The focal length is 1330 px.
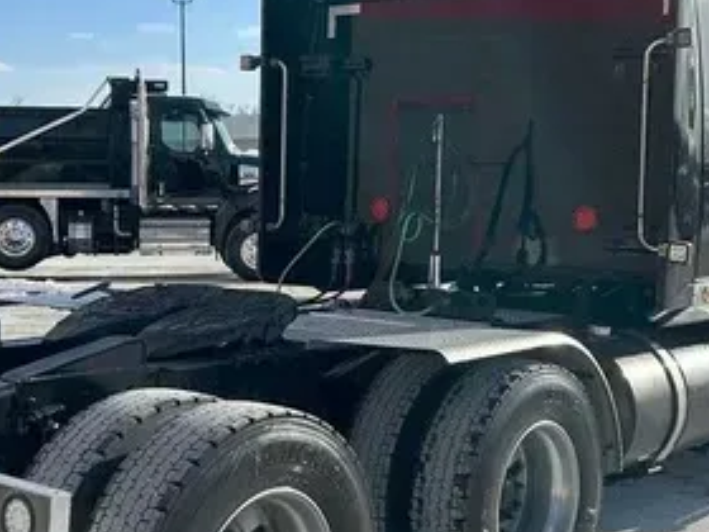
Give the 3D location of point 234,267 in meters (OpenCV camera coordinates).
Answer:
(-1.83, 0.02, 20.20)

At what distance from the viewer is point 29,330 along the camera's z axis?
1242cm

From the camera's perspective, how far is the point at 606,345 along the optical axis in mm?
5616

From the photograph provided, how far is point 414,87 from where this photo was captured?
6253 millimetres

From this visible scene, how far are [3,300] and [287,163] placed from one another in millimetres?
1637

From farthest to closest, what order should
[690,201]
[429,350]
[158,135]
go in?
[158,135]
[690,201]
[429,350]

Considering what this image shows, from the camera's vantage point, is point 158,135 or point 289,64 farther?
point 158,135

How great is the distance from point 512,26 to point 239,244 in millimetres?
14346

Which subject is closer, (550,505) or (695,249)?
(550,505)

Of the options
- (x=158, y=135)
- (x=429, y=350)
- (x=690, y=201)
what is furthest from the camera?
(x=158, y=135)

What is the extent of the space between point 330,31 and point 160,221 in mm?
14939

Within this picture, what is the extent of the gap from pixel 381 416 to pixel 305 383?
0.34 m

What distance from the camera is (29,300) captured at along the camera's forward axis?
19.0 ft

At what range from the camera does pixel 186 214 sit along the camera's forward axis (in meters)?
21.2

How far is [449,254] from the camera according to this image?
622 centimetres

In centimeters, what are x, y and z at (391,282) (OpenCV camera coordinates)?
(18, 8, 638)

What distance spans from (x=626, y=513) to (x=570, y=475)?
1.79 metres

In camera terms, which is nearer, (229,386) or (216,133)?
(229,386)

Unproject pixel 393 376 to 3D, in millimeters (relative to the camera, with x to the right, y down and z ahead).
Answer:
(138, 385, 4663)

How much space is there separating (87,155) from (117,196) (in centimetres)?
82

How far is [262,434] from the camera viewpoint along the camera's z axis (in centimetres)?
354

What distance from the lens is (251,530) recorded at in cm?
376

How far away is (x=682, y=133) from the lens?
5.58m
